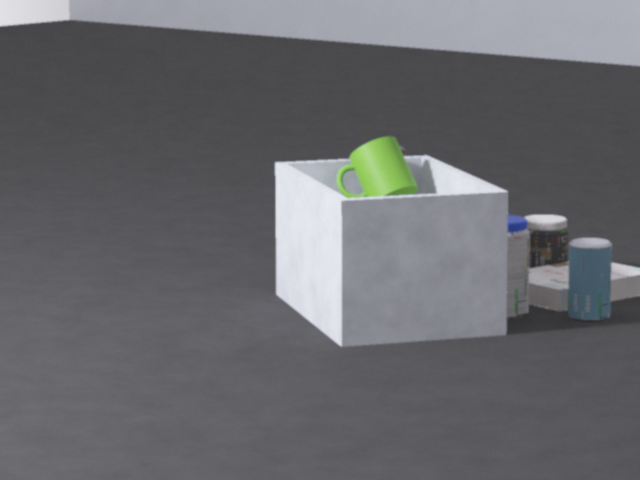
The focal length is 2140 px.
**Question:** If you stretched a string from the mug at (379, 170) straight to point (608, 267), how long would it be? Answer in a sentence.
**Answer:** The distance separating the mug at (379, 170) and point (608, 267) is roughly 0.40 metres.

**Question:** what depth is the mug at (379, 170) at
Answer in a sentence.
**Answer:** The range from the camera to the mug at (379, 170) is 3.42 metres.

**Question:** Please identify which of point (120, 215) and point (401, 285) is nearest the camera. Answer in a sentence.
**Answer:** Between point (120, 215) and point (401, 285), the one more in the foreground is point (401, 285).

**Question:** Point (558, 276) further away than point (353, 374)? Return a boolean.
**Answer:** True

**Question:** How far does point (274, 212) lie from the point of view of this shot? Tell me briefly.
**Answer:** The z-distance from the camera to point (274, 212) is 4.29 metres.

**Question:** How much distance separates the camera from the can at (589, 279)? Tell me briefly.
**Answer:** The depth at the can at (589, 279) is 3.30 metres.

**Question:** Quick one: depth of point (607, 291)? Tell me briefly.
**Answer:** Point (607, 291) sits 3.32 metres from the camera.

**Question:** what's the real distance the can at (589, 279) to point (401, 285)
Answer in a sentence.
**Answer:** A string stretched from the can at (589, 279) to point (401, 285) would measure 0.32 metres.

